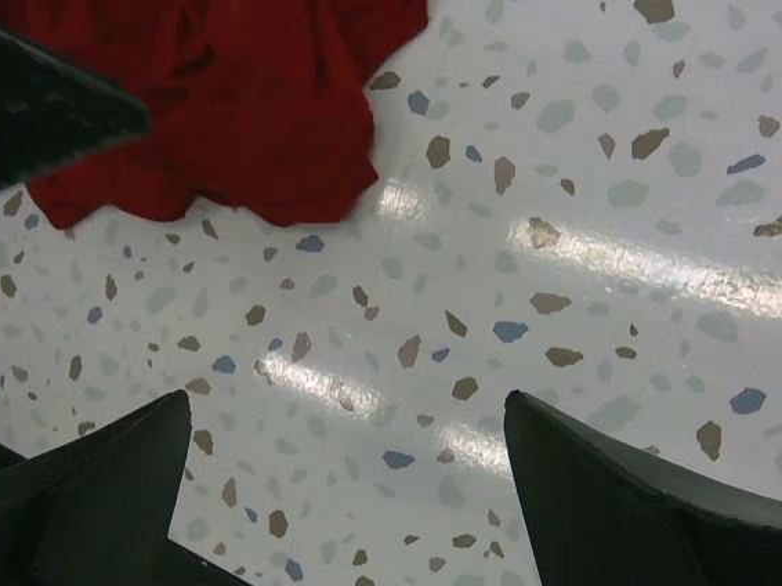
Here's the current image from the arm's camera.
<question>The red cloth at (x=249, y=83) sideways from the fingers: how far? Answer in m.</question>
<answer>left by 0.053 meters</answer>
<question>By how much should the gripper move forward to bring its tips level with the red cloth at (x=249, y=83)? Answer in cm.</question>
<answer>20.9 centimeters</answer>
